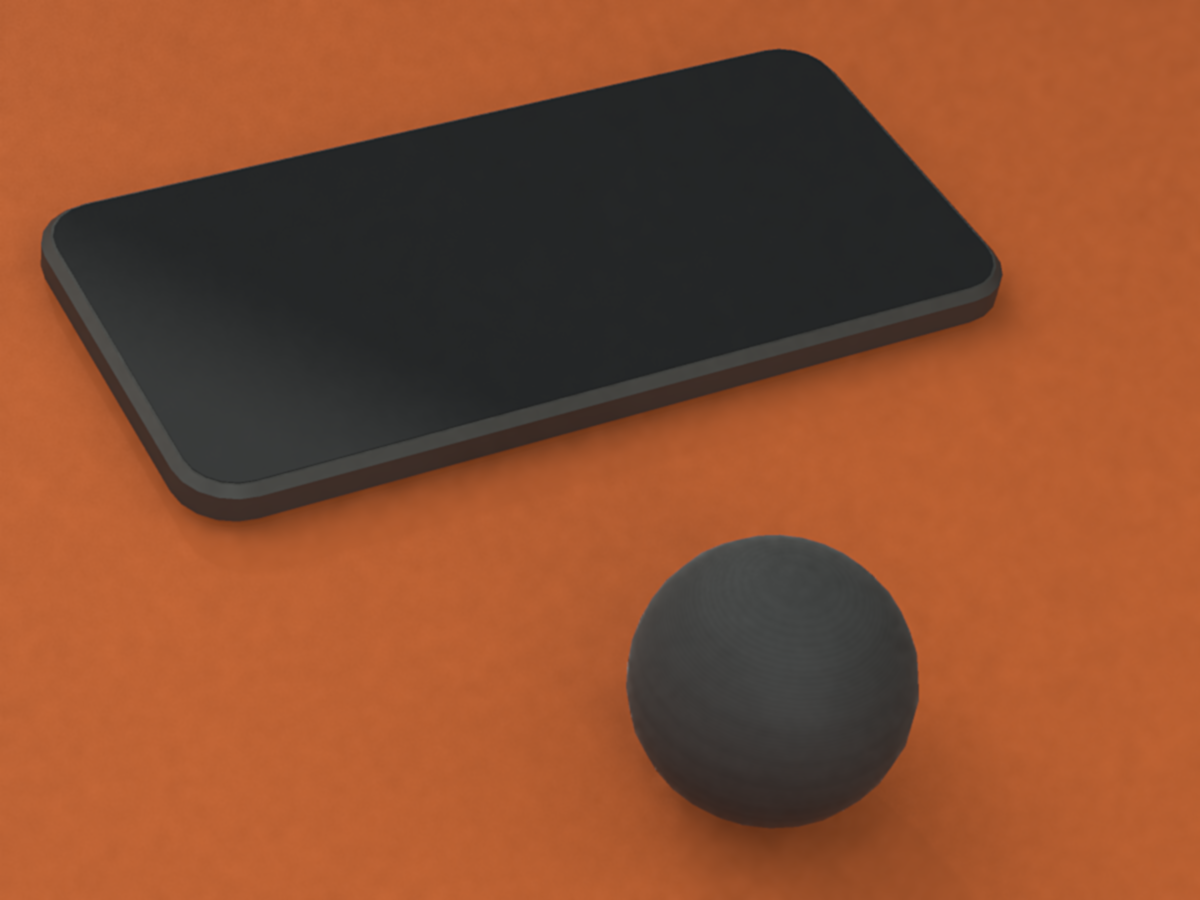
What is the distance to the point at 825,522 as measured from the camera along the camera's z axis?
525 millimetres

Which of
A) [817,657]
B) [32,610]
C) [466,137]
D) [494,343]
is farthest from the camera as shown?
[466,137]

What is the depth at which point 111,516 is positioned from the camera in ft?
1.659

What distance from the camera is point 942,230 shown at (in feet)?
1.874

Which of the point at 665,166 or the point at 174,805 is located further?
the point at 665,166

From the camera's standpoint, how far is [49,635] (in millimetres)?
486

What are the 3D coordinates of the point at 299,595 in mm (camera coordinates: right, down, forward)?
(-47, 23, 498)

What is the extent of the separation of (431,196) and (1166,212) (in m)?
0.140

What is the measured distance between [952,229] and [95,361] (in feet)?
0.508

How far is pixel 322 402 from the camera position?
0.519 metres

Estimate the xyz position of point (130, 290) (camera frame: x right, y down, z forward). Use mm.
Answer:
(-78, -27, 533)

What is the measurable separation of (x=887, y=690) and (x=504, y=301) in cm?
12.1

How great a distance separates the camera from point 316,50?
0.601 metres

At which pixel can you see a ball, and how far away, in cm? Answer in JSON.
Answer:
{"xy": [772, 681], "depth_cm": 44.7}

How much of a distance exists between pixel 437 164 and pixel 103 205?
0.060 meters

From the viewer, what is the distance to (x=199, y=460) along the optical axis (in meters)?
0.505

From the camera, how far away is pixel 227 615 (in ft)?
1.619

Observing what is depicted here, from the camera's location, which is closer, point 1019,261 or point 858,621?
point 858,621
